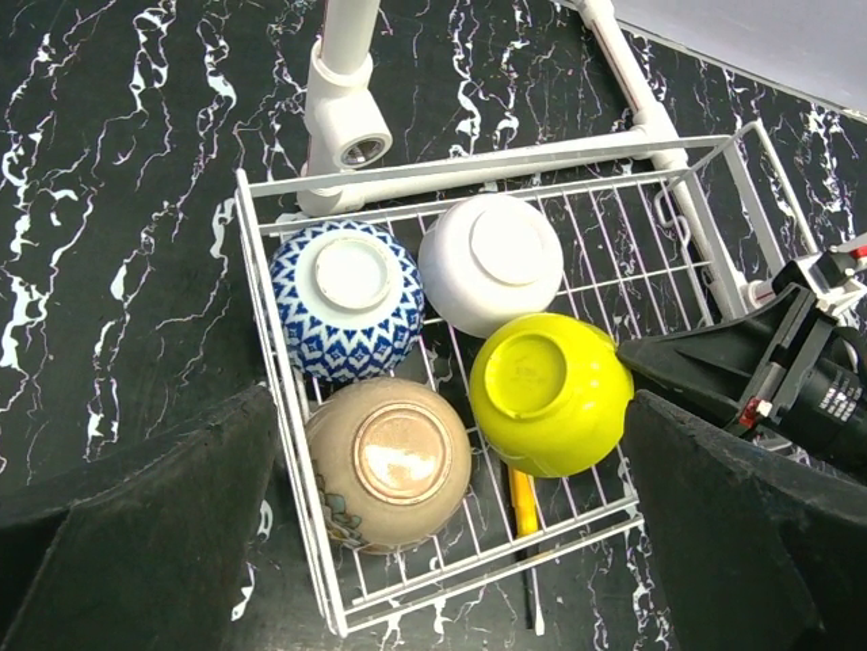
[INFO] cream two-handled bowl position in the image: not visible
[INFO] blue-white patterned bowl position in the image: x=346, y=299
